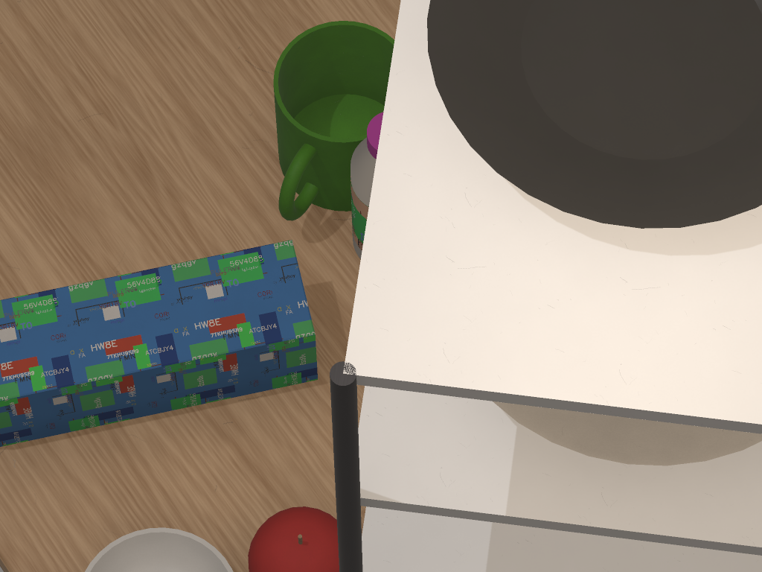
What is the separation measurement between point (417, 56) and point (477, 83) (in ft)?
0.123

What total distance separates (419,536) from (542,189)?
0.310m

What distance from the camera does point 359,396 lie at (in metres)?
2.032

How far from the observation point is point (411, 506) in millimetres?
1533

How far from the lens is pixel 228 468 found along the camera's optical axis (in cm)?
201.1

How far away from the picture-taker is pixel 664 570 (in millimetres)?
1666

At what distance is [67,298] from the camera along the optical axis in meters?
1.987

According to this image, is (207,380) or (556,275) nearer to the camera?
(556,275)

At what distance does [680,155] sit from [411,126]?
12.3cm

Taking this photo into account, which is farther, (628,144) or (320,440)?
(320,440)

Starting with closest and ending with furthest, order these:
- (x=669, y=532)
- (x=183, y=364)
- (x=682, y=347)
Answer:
(x=682, y=347), (x=669, y=532), (x=183, y=364)

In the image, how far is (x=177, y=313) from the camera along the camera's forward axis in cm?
198.2

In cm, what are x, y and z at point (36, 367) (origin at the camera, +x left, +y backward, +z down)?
(21.1, -196.6, 5.0)

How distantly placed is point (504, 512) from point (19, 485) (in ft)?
1.827

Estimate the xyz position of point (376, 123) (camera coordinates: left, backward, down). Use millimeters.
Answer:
(2, -1956, -99)

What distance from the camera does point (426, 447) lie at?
154.4 centimetres

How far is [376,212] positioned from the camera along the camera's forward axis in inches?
56.71

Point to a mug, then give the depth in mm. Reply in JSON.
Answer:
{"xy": [329, 103], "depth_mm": 2121}
